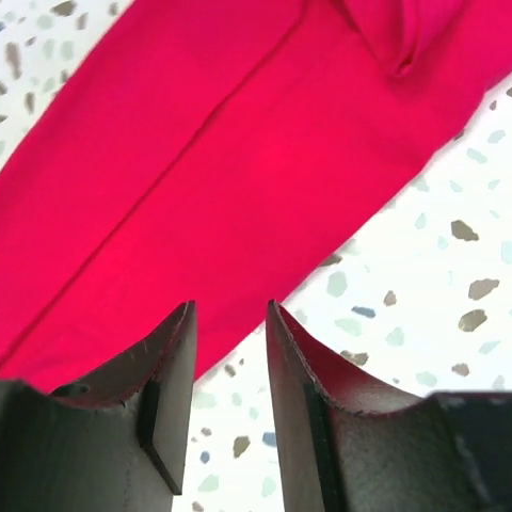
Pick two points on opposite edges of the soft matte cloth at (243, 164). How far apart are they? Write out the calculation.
Physical span ~ 23.6 cm
Endpoints: (113, 27), (328, 254)
Apparent span = sqrt((328 - 113)**2 + (254 - 27)**2) = 313 px
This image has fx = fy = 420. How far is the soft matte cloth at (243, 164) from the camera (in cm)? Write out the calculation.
Distance = focal length * physical span / apparent span = 420 * 23.6 / 313 = 31.7 cm
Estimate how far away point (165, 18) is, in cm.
31.1
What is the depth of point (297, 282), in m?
0.30
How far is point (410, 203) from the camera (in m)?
0.28
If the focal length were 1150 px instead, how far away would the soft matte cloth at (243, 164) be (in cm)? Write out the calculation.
Distance = focal length * physical span / apparent span = 1150 * 23.6 / 313 = 86.7 cm
